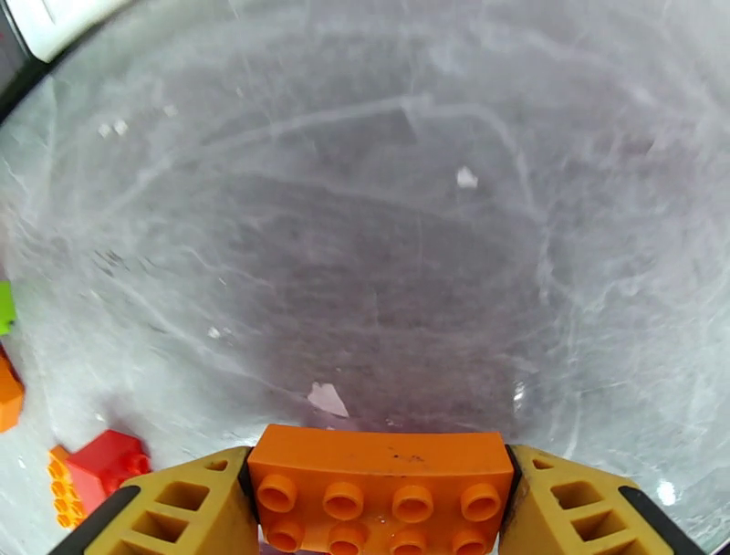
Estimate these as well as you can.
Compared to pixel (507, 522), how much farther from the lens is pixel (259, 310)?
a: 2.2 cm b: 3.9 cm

b

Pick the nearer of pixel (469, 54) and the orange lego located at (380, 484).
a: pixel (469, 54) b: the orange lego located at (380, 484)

b

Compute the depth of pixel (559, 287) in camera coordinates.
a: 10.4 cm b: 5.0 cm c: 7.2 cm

a

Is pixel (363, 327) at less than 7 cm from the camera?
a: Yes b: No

b

